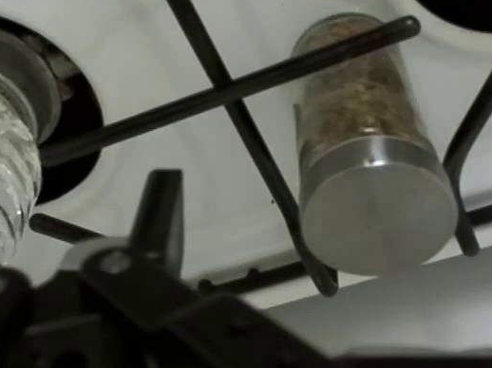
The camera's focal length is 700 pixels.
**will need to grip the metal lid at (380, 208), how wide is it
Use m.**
0.042 metres

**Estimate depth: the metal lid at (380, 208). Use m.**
0.195 metres

